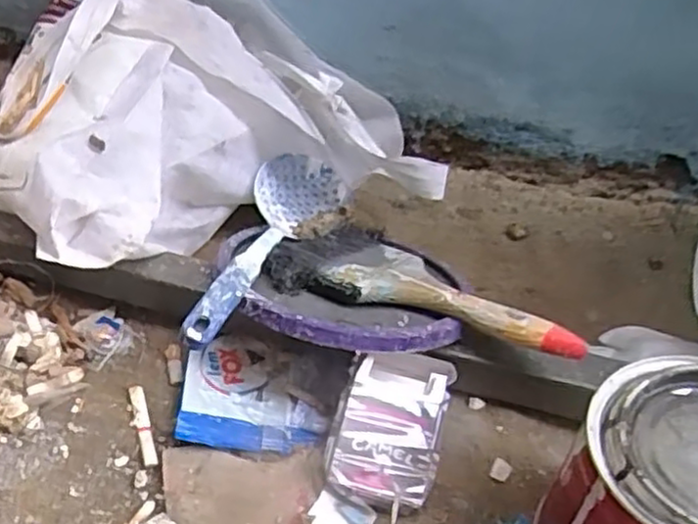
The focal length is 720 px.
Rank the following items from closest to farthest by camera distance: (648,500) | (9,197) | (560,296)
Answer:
(648,500)
(9,197)
(560,296)

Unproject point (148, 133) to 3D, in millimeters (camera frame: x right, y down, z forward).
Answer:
(-149, -93, 516)

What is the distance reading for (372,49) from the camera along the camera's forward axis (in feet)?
2.09

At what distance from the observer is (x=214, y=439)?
464 millimetres

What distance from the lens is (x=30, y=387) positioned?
469 millimetres

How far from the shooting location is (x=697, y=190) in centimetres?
65.7

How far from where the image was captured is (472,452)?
1.574 ft

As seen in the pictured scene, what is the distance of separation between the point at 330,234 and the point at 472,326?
0.14 metres

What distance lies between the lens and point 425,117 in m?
0.66

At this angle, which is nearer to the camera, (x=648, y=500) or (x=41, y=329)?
(x=648, y=500)

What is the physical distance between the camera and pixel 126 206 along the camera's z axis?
49.8cm

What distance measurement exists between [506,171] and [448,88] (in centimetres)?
9.5

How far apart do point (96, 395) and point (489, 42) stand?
0.42 metres

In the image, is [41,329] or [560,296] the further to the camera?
[560,296]

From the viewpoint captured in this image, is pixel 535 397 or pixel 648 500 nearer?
pixel 648 500

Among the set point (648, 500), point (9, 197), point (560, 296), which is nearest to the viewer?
point (648, 500)

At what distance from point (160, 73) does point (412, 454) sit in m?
0.33

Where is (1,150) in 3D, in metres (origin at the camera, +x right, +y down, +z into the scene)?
(-0.261, -0.083, 0.510)

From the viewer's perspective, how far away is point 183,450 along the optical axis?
465 mm

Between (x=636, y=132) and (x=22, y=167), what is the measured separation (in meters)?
0.48

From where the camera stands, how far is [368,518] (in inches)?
17.34

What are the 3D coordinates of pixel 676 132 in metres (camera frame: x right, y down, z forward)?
(0.248, -0.098, 0.622)

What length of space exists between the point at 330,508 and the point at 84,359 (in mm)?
207
